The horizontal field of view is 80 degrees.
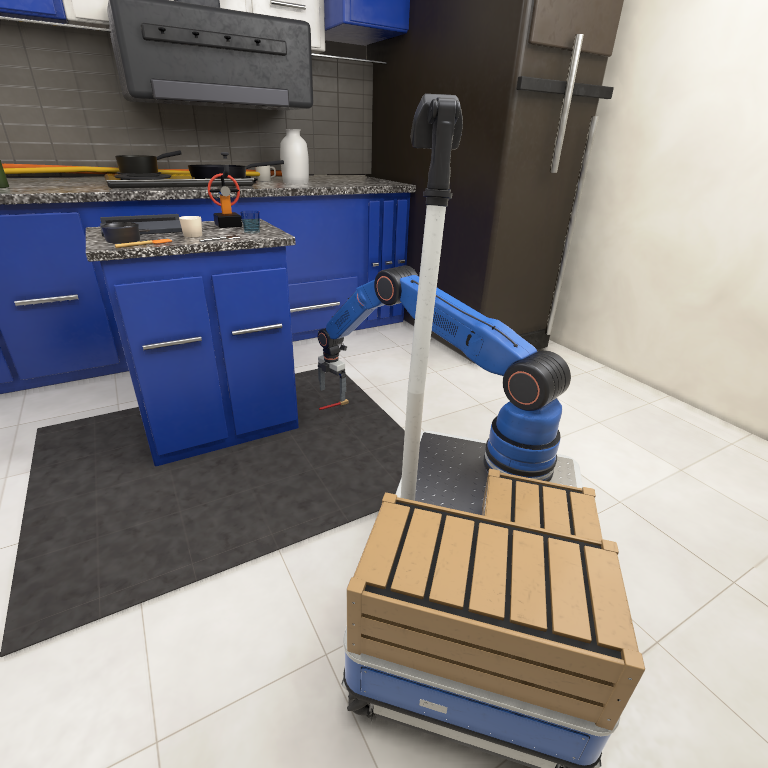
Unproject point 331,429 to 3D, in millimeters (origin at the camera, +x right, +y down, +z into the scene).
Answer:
(-238, 206, 2061)

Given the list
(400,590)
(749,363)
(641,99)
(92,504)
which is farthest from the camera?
(641,99)

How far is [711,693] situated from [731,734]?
0.088 m

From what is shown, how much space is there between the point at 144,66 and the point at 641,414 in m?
2.851

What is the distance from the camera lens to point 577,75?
216.6 centimetres

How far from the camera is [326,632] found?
1.229 metres

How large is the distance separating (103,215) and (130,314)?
978 millimetres

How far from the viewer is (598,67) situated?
7.238 ft

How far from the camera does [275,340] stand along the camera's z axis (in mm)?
1805

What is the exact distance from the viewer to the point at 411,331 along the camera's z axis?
123.97 inches

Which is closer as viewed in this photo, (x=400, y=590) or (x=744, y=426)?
(x=400, y=590)

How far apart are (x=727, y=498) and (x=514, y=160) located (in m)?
1.730

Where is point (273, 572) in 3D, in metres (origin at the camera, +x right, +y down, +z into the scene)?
(-0.338, 0.577, 1.392)

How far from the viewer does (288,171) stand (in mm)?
2650

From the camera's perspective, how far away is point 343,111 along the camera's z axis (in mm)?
2977

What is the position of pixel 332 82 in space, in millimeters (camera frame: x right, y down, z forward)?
(-325, -1905, 2870)

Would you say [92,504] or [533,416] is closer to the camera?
[533,416]

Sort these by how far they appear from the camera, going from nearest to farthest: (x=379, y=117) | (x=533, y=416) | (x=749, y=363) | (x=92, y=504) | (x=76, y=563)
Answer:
1. (x=533, y=416)
2. (x=76, y=563)
3. (x=92, y=504)
4. (x=749, y=363)
5. (x=379, y=117)

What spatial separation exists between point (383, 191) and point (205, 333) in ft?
5.214

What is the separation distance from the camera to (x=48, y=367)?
2.282 metres

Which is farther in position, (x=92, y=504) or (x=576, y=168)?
(x=576, y=168)

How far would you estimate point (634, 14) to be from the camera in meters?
2.205

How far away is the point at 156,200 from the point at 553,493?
221.3 centimetres
